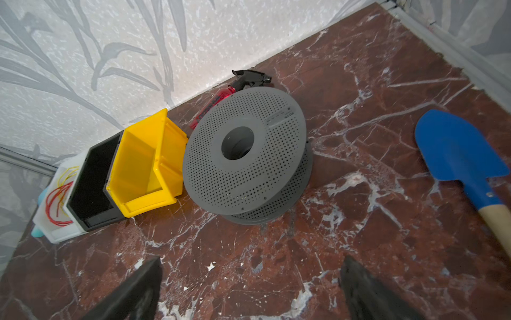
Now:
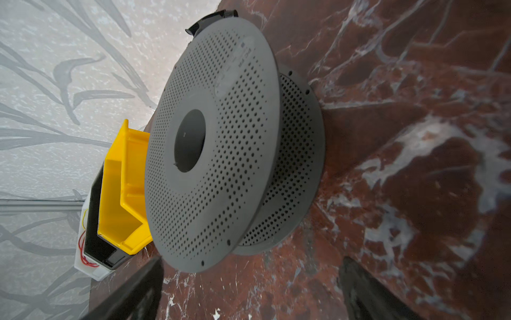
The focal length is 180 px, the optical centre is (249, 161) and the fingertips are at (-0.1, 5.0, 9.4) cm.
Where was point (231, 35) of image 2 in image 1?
[282, 100]
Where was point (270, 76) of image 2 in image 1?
[302, 129]
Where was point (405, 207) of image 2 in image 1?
[342, 206]
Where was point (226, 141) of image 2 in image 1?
[270, 150]
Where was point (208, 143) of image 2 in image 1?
[255, 148]
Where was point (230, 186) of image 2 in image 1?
[270, 172]
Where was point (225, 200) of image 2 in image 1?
[265, 178]
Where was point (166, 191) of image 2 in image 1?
[211, 168]
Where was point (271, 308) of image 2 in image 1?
[260, 257]
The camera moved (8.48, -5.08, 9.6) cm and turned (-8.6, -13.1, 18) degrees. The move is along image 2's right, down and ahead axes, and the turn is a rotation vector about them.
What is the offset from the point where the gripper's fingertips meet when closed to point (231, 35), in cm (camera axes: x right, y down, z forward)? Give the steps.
In image 1: (282, 100)
Lens distortion: small
Corrected for the turn = (282, 100) rotated by (8.6, 13.1, -18) degrees = (302, 48)
Parallax in x = 302 - 231 = 71 px
Pixels from centre = 302 - 249 = 53 px
Depth = (focal length * move right - pixels from centre * move ahead) / parallax = (180 * 8.48 - 53 * 9.6) / 71 = (1526.4 - 508.8) / 71 = 1017.6 / 71 = 14.3 cm
Right of the camera ≈ -1.4 cm
Down from the camera ≈ -9.3 cm
From the fingertips = (right, down, depth) - fingertips = (-1.4, -9.3, 14.3) - (-0.1, 5.0, 9.4) = (-1.3, -14.3, 4.9) cm
Between the fingers? no
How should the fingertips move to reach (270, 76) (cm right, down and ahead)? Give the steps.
In image 1: (302, 129)
Lens distortion: small
Corrected for the turn = (302, 129) rotated by (8.6, 13.1, -18) degrees = (335, 71)
Parallax in x = 335 - 270 = 65 px
Pixels from centre = 335 - 249 = 86 px
Depth = (focal length * move right - pixels from centre * move ahead) / parallax = (180 * 8.48 - 86 * 9.6) / 65 = (1526.4 - 825.6) / 65 = 700.8 / 65 = 10.8 cm
Right of the camera ≈ 1.3 cm
Down from the camera ≈ -4.8 cm
From the fingertips = (right, down, depth) - fingertips = (1.3, -4.8, 10.8) - (-0.1, 5.0, 9.4) = (1.4, -9.8, 1.4) cm
Between the fingers? no
